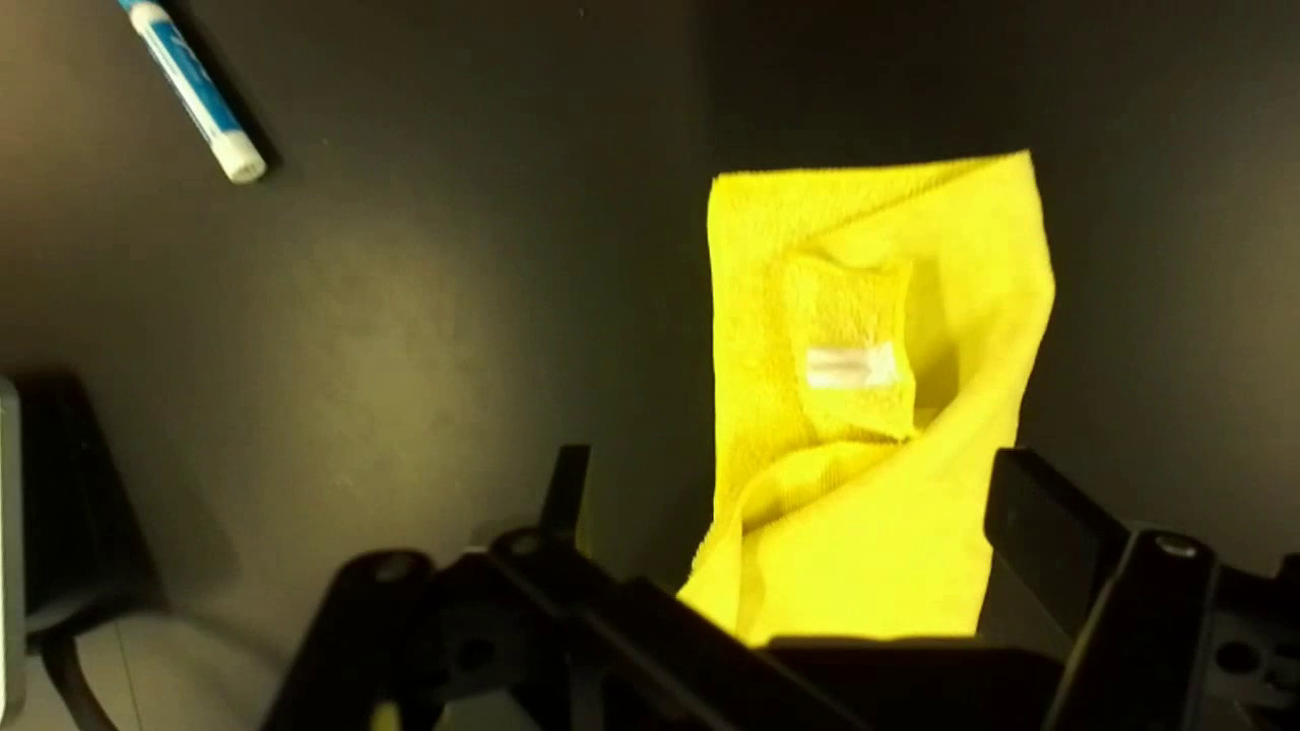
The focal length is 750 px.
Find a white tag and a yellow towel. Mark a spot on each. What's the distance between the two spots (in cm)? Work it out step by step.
White tag: pixel (841, 367), depth: about 31.8 cm
Yellow towel: pixel (882, 267), depth: about 31.9 cm
Offset in the image plane: about 4.6 cm
Depth offset = 31.9 - 31.8 = 0.1 cm
Total distance = sqrt(offset in the image plane^2 + depth offset^2) = sqrt(4.6^2 + 0.1^2) = 4.6 cm
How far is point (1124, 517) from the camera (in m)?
0.324
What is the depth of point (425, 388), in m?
0.387
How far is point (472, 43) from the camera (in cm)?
34.9
